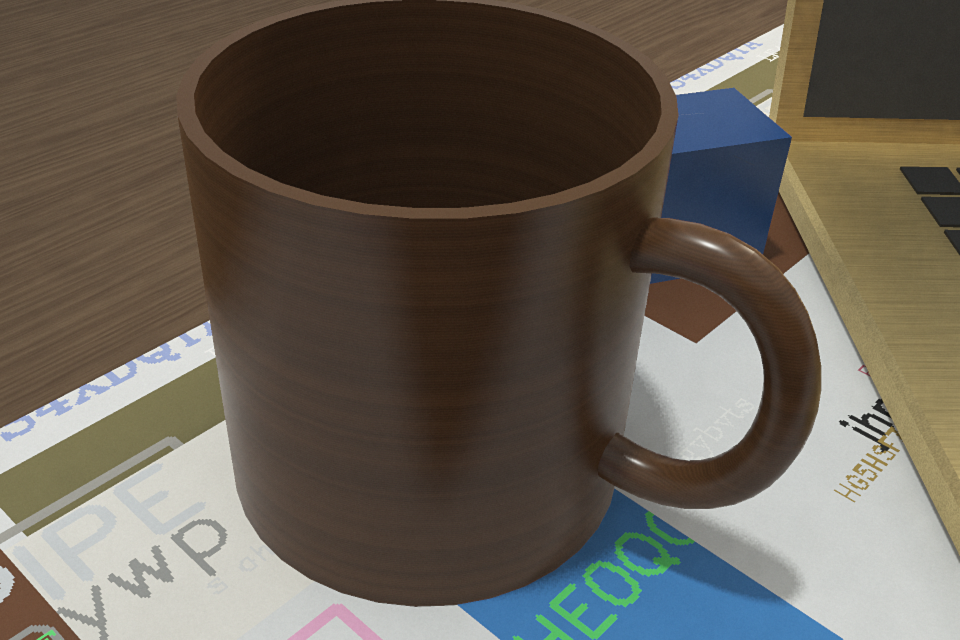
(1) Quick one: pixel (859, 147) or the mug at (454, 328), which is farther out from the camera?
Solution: pixel (859, 147)
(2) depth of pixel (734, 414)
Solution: ~26.1 cm
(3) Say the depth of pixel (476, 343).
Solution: ~17.1 cm
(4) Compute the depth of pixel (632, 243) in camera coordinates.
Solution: ~17.9 cm
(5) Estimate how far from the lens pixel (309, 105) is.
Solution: ~22.7 cm
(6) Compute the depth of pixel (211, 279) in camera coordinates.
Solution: ~18.8 cm
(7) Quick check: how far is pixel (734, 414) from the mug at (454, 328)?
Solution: ~11.8 cm
